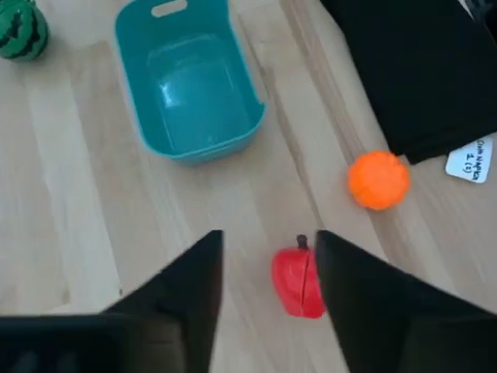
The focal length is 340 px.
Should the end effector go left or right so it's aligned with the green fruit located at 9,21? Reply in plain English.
Compared with the jaws, the green fruit located at 9,21 is off to the left.
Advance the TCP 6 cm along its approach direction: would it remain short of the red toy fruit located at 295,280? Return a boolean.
True
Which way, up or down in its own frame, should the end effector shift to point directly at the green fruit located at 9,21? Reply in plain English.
In the gripper frame, the vertical direction toward the green fruit located at 9,21 is up.
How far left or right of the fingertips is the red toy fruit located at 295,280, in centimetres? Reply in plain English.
Measured sideways from the fingers, the position of the red toy fruit located at 295,280 is 3.0 cm right.
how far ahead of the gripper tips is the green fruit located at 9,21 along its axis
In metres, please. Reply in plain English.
For the fingertips to be even with the green fruit located at 9,21, the arm must advance 0.236 m.
